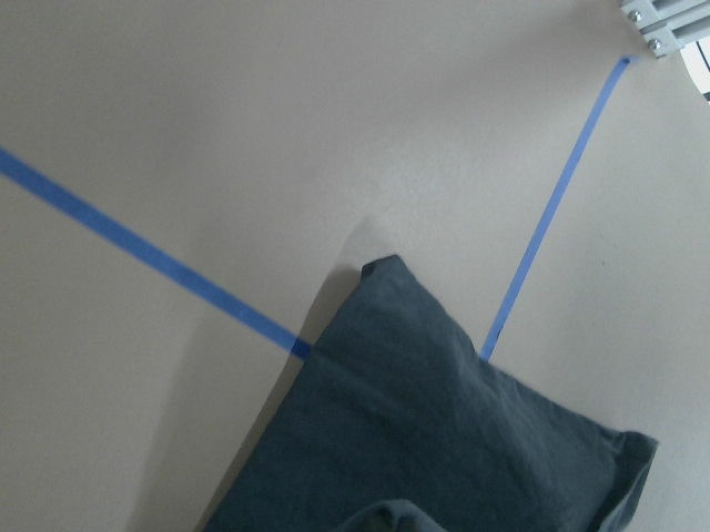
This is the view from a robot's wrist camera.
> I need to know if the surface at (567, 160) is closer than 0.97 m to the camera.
yes
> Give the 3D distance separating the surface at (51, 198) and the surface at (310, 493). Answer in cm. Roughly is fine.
21 cm
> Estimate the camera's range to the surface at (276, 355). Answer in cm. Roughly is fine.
29 cm
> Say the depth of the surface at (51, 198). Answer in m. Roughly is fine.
0.24 m
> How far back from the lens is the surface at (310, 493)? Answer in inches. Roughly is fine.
12 in
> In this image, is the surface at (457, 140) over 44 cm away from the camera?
no
